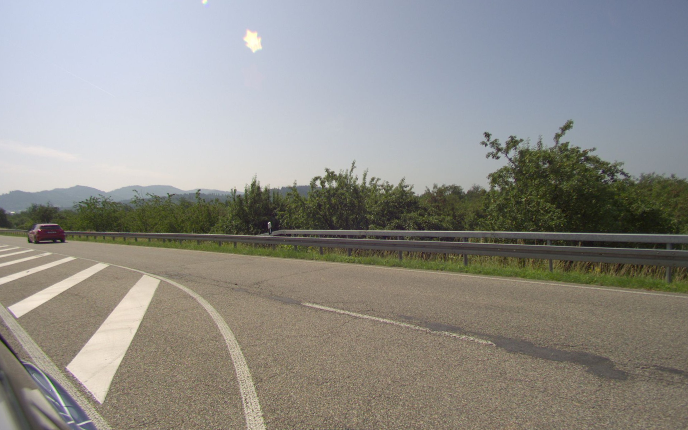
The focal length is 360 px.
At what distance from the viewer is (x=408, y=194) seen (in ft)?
64.9

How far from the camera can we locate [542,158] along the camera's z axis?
11.5 m

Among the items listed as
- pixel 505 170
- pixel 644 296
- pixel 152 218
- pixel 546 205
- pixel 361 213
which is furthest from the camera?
pixel 152 218

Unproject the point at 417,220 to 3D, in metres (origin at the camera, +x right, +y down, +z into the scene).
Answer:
(3.97, 0.34, 17.87)

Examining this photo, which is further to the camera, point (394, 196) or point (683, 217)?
point (394, 196)

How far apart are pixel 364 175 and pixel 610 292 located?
48.3 ft

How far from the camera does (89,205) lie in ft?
156

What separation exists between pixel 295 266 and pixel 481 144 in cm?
807

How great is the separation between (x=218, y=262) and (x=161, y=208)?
2961cm

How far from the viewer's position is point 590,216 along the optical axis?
11898 millimetres

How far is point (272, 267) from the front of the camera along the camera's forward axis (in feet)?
37.7

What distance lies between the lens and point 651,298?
5647 millimetres

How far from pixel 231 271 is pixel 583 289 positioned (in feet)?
28.7

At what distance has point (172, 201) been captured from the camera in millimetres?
38618

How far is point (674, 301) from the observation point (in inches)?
216

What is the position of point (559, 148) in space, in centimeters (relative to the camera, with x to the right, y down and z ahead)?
(737, -212, 1192)

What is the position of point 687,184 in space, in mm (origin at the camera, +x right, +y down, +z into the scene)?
(26218, -2135, 26869)

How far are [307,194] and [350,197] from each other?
8.01 feet

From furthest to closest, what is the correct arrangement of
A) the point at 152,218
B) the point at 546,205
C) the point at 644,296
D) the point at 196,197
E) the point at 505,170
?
the point at 152,218 → the point at 196,197 → the point at 505,170 → the point at 546,205 → the point at 644,296

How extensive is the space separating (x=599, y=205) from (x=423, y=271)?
639cm

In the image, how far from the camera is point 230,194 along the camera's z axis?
23019 mm

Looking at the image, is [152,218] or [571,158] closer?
[571,158]

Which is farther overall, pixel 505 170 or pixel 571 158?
pixel 505 170
